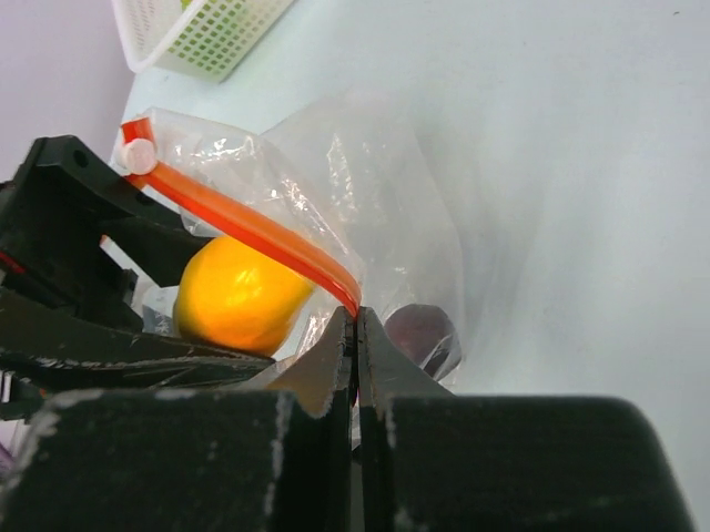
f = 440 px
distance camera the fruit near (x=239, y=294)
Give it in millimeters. 191 mm
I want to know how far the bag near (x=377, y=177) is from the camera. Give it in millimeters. 387 mm
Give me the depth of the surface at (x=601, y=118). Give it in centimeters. 29.6 cm
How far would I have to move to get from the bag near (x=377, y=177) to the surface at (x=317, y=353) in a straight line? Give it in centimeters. 30.4 cm
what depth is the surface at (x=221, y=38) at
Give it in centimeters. 47.8 cm
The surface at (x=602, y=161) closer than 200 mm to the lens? No
